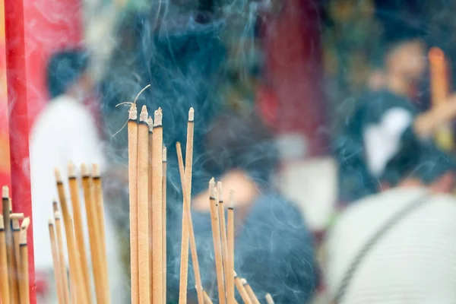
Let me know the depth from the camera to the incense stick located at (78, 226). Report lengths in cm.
42.6 centimetres.
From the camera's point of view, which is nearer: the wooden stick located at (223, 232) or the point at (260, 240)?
The wooden stick located at (223, 232).
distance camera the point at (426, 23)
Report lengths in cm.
63.0 centimetres.
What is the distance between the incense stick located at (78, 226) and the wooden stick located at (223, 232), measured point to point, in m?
0.096 metres.
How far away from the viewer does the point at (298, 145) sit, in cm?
64.5 centimetres.
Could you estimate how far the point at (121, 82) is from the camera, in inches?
26.2 inches.
